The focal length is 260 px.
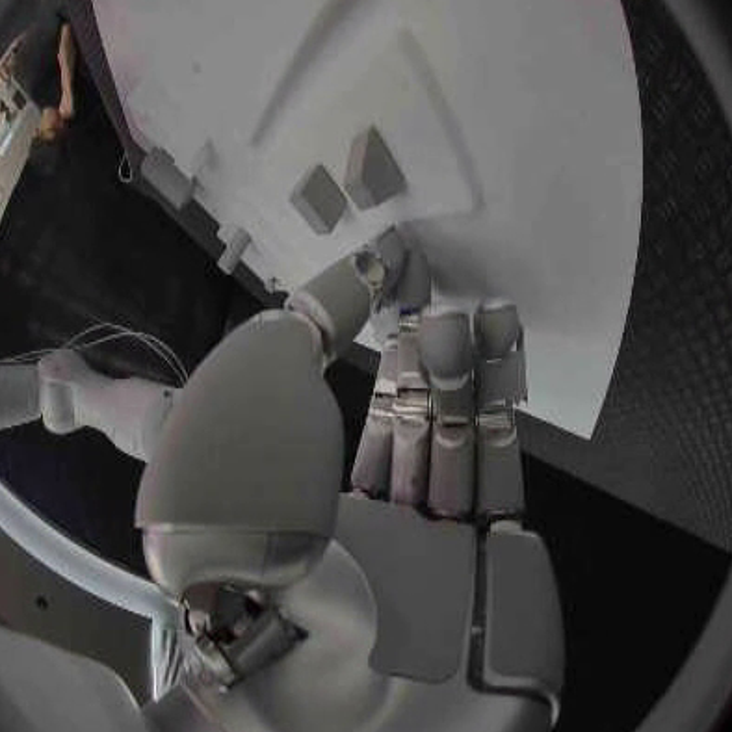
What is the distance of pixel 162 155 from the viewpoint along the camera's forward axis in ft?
0.528

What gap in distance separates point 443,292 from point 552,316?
0.059 metres

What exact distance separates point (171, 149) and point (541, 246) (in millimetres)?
264

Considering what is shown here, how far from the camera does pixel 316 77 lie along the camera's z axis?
65 millimetres

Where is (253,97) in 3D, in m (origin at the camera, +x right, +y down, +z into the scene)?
(-0.046, -0.093, 0.078)

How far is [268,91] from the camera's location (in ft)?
0.236

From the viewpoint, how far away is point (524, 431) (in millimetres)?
215

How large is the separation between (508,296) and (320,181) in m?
0.093

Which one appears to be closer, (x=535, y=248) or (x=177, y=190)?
(x=535, y=248)

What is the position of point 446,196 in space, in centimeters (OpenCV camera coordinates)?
(2.8, -4.5, 7.6)

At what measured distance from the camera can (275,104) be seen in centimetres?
8.1

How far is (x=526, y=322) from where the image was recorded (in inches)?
4.39

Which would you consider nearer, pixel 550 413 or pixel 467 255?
pixel 467 255

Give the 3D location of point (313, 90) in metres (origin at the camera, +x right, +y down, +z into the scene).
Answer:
(-0.018, -0.082, 0.070)

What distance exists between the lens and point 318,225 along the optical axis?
10.3 centimetres

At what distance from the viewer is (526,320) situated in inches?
4.34

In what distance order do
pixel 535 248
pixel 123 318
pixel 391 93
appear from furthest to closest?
pixel 123 318, pixel 535 248, pixel 391 93

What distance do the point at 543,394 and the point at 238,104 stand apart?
0.729 feet

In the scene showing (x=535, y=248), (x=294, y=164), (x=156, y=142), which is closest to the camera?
(x=535, y=248)

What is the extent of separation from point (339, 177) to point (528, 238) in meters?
0.078

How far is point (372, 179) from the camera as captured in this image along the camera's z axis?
71 mm

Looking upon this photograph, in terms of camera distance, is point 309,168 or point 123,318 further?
point 123,318

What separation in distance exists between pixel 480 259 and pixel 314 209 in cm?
7.2
